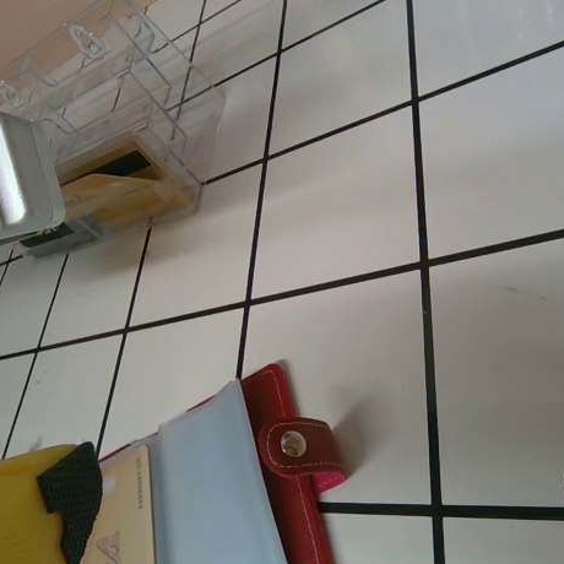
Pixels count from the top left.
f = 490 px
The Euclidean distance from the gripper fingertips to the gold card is 7.2 in.
